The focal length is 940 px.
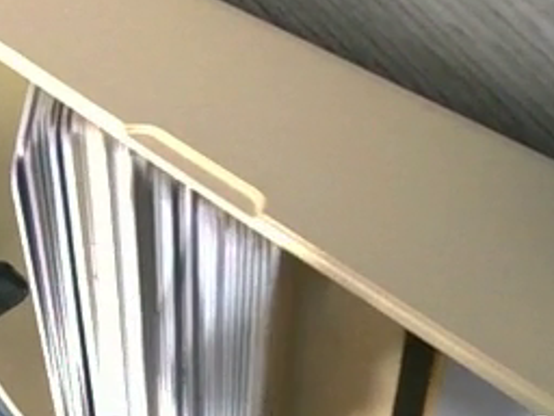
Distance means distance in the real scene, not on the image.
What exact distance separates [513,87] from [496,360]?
0.163 ft

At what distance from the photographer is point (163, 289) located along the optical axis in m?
0.140

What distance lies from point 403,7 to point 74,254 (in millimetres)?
63

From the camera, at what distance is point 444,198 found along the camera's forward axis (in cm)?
11.3

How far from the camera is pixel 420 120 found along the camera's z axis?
12.8 cm

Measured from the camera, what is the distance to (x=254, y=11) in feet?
0.531

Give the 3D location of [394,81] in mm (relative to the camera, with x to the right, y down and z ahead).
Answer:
(17, -18, 144)

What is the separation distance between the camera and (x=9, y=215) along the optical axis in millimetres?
206

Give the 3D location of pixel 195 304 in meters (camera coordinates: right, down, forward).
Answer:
(-0.012, 0.014, 0.137)

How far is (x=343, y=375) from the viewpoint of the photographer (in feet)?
0.528

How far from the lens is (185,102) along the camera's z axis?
0.126m

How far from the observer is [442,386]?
156 mm

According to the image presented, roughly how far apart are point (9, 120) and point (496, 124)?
10.3 cm

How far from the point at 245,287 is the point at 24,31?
5.2 cm

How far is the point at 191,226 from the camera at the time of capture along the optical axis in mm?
131

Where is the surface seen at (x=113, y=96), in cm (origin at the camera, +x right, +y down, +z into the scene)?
(-2.2, -1.5, 12.6)

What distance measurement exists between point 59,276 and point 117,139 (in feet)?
0.112

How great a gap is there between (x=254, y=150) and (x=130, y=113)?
0.058 feet
